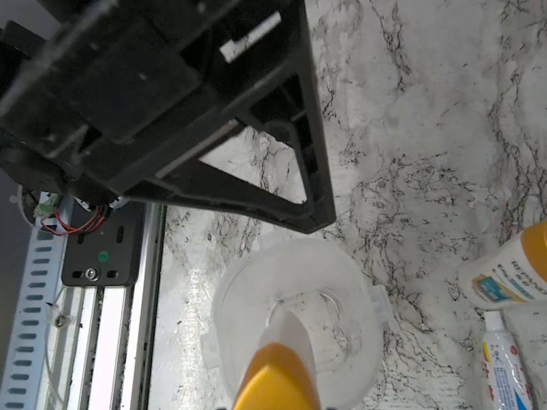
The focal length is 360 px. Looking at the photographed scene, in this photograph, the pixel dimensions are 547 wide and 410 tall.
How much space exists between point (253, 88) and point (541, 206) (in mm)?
312

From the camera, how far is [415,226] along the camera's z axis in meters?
0.307

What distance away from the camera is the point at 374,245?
307 mm

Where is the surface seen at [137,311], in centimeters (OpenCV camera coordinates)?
(-12.3, 9.1, 31.5)

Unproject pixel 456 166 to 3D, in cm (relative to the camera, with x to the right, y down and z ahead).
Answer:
(16.5, -3.1, 32.0)

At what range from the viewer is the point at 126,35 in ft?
0.237

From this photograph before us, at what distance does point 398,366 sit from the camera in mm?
271

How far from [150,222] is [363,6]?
30.9 centimetres

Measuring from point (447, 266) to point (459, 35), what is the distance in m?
0.221

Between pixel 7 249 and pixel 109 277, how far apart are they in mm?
124

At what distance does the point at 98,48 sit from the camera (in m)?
0.074

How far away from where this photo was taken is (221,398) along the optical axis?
0.281 meters

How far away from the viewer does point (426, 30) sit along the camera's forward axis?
0.373 metres

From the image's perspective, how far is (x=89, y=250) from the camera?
0.335m

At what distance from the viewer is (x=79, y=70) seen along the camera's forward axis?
7.6cm

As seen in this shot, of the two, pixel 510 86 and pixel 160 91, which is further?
pixel 510 86

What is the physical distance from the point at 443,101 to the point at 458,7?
0.106m

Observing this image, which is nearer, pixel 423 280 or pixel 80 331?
pixel 423 280

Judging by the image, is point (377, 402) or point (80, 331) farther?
point (80, 331)

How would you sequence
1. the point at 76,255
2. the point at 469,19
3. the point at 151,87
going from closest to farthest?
the point at 151,87, the point at 76,255, the point at 469,19

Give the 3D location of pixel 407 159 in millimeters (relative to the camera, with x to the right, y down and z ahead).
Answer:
(124, -38, 329)

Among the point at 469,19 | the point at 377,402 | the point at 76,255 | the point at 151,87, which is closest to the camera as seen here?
the point at 151,87

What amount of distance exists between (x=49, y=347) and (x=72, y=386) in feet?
0.135
